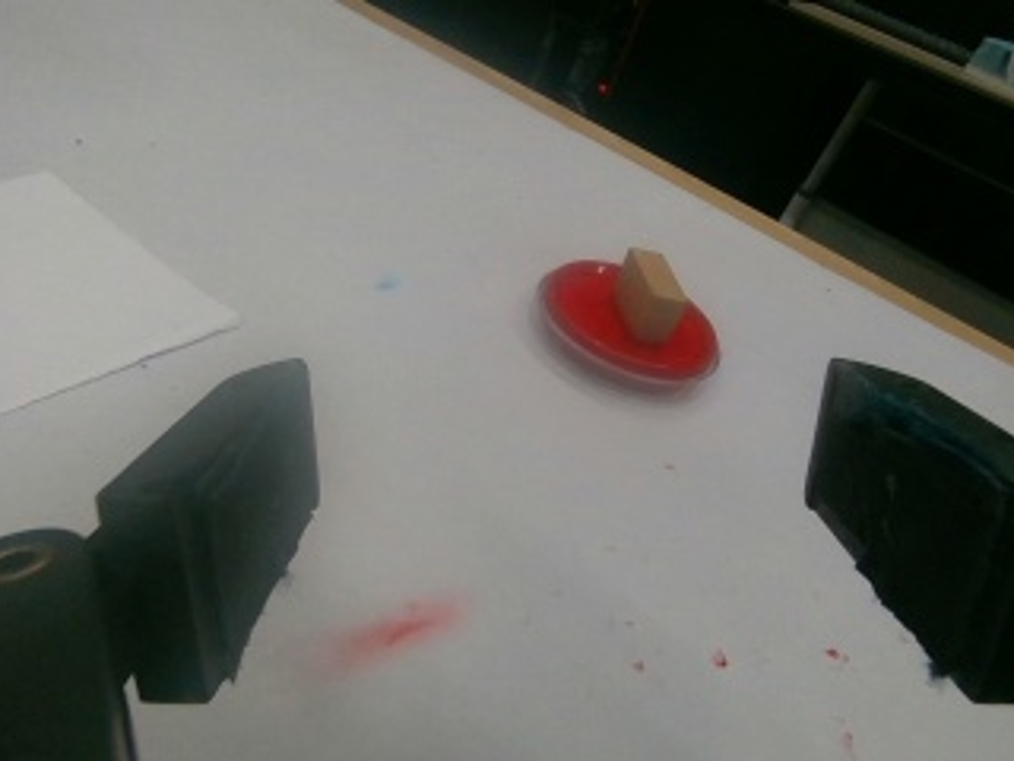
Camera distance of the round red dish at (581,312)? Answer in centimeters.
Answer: 27.4 cm
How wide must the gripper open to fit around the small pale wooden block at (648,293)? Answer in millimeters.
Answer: 23 mm
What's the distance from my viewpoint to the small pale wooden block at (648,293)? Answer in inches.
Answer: 10.1 in
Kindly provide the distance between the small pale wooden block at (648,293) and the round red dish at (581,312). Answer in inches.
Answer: 1.1 in
